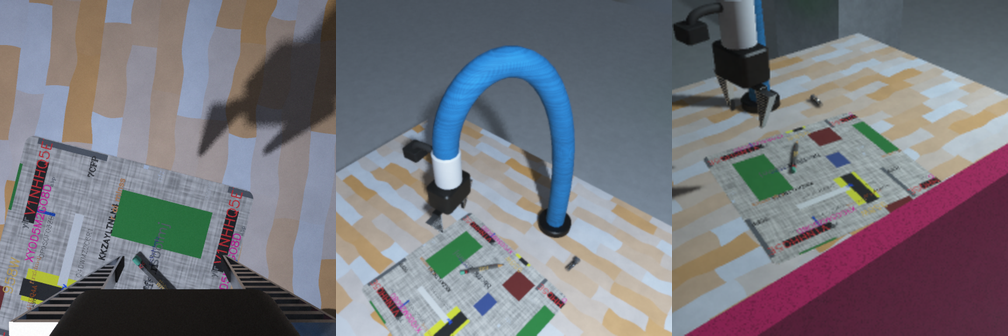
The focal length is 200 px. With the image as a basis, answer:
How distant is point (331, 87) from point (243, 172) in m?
0.170

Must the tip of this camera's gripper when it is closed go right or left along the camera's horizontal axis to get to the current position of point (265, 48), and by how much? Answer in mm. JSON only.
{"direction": "right", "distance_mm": 131}

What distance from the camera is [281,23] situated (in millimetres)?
278

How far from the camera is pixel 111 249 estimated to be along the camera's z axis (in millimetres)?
281

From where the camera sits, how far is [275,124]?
0.279 meters

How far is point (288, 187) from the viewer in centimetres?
27.9

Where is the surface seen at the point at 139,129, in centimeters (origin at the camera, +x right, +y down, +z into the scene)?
(-4.0, -5.4, 28.0)

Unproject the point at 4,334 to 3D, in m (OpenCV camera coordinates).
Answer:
(-0.231, 0.235, 0.282)

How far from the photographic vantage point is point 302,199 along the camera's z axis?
280mm

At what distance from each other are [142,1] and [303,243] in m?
0.406

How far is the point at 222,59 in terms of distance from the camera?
27.8 cm

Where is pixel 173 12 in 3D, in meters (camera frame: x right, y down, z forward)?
(0.007, -0.216, 0.278)

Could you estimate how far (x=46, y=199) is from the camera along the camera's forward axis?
281 millimetres

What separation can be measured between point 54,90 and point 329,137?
0.391 m

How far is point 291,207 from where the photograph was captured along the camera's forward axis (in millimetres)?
280

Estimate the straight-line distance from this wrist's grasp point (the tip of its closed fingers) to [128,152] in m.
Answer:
0.165

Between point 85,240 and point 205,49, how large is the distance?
315mm

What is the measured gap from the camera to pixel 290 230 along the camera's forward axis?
280 mm

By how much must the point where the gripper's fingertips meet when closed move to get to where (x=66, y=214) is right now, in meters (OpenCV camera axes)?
(-0.146, -0.008, 0.121)

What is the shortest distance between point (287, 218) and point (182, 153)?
17.3cm

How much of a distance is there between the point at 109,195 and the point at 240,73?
249mm
